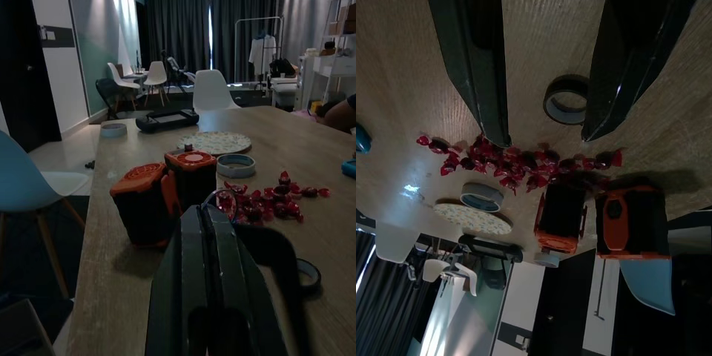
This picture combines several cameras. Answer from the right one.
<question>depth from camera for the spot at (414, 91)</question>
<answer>311 mm</answer>
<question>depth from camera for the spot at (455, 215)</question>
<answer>715 mm</answer>
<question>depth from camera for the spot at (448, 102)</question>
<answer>318 mm</answer>
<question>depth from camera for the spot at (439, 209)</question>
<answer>680 mm</answer>
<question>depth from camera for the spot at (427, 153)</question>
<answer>443 mm</answer>
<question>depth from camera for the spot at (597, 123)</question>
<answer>95 mm</answer>
